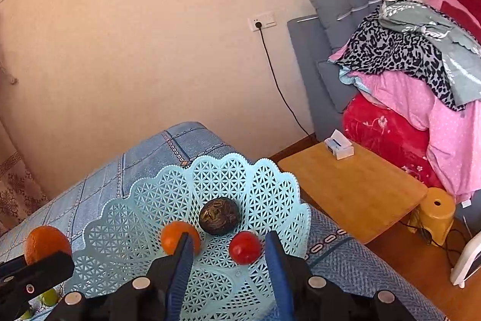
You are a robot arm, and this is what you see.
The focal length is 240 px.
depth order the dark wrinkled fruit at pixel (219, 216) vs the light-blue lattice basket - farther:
dark wrinkled fruit
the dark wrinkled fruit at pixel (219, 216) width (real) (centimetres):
4
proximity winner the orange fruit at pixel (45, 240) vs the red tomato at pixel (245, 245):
orange fruit
